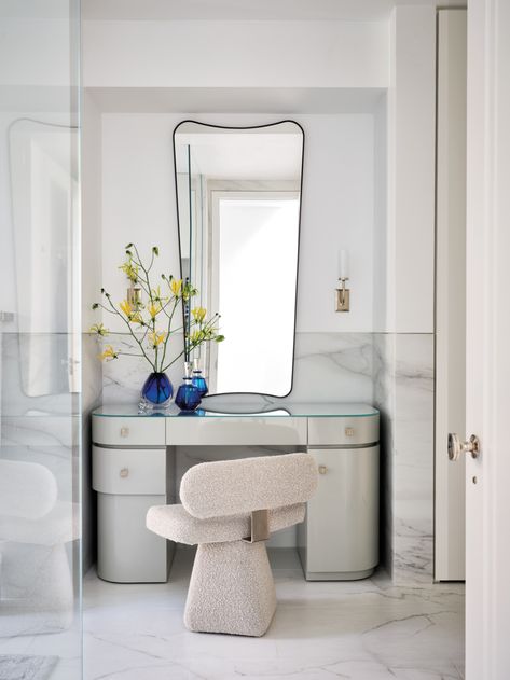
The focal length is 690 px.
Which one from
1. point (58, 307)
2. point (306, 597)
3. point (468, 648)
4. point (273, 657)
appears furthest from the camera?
point (306, 597)

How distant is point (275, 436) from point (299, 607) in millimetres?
722

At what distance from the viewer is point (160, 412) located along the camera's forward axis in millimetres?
3199

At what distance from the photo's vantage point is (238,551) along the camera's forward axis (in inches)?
102

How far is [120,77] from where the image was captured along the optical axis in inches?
123

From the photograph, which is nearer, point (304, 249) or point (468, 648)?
point (468, 648)

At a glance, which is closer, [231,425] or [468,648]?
[468,648]

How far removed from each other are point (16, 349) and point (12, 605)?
0.43 metres

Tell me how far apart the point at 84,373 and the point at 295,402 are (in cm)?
107

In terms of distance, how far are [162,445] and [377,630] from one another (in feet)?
3.89

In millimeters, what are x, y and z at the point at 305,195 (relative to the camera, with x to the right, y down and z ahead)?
(259, -739, 3520)

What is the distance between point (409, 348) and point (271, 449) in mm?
961

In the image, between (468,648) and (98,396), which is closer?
(468,648)

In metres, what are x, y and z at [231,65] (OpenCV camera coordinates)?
(-0.11, -1.25, 3.14)

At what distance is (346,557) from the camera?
313 cm

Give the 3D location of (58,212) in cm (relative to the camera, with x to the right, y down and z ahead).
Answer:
(-40, -26, 139)

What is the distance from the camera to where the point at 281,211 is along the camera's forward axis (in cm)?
348

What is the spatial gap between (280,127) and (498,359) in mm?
2355

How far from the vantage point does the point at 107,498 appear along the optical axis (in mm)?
3111

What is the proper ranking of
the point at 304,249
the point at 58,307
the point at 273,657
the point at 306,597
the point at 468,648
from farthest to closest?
the point at 304,249, the point at 306,597, the point at 273,657, the point at 468,648, the point at 58,307

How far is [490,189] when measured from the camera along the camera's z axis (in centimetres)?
149

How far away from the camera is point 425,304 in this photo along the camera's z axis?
308 centimetres

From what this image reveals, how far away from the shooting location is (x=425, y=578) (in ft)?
10.1
